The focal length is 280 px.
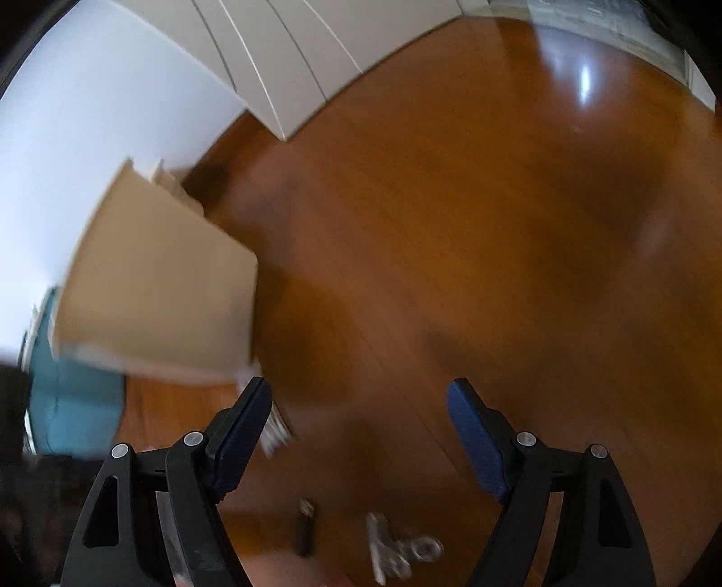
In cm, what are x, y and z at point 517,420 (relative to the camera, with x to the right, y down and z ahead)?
(13.5, 9.5, 20.0)

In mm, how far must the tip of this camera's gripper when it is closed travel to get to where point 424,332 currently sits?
153

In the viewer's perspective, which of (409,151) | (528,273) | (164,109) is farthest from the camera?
(164,109)

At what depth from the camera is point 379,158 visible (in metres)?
0.381

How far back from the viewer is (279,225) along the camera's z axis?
438 mm

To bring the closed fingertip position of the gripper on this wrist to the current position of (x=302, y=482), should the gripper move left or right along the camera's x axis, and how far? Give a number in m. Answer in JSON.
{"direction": "left", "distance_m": 0.067}

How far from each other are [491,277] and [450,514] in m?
0.230

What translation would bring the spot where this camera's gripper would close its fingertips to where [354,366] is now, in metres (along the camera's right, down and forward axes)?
(-0.007, 0.024, 0.164)

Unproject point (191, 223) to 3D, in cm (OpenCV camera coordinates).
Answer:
(-22.1, -11.2, 30.9)

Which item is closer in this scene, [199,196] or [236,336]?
[236,336]

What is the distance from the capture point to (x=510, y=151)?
28.0cm

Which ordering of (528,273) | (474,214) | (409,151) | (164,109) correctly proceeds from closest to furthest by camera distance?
1. (528,273)
2. (474,214)
3. (409,151)
4. (164,109)

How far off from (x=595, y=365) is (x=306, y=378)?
11.95 inches

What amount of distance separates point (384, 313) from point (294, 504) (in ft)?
0.824

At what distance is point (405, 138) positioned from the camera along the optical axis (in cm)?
37.2

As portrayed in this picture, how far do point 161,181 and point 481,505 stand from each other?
0.803 metres

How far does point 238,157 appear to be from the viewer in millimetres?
667

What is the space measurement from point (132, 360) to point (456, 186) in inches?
16.80

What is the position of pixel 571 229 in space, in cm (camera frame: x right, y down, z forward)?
(21.7, -8.2, 22.0)

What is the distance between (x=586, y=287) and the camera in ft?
0.656

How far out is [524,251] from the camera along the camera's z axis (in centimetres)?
24.1

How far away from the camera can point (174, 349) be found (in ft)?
0.897

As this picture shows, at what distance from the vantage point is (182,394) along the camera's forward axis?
17.16 inches

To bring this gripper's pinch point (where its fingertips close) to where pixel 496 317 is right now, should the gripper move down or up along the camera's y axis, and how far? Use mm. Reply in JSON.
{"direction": "up", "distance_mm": 28}

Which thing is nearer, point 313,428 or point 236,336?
point 313,428

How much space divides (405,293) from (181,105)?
0.844m
